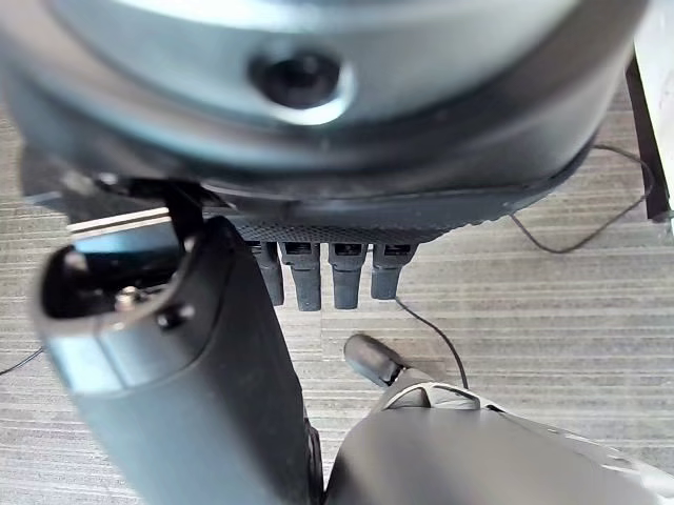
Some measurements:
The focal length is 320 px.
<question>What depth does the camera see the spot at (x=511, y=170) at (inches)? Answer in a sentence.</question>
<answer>From the viewpoint of this photo, the spot at (x=511, y=170) is 2.4 inches away.</answer>
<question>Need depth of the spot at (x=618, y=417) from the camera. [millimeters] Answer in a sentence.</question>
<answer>In this image, the depth of the spot at (x=618, y=417) is roughly 582 millimeters.</answer>
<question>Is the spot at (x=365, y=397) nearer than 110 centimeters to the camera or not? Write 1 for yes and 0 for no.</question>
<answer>1</answer>
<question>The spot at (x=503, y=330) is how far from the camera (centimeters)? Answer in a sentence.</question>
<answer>The distance from the camera to the spot at (x=503, y=330) is 62.3 centimeters.</answer>
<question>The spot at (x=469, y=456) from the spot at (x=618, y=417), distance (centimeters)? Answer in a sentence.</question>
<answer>The estimated distance from the spot at (x=618, y=417) to the spot at (x=469, y=456) is 67.9 centimeters.</answer>
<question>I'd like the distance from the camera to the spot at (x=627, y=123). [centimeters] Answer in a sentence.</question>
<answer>Relative to the camera, the spot at (x=627, y=123) sits at a depth of 62.5 centimeters.</answer>
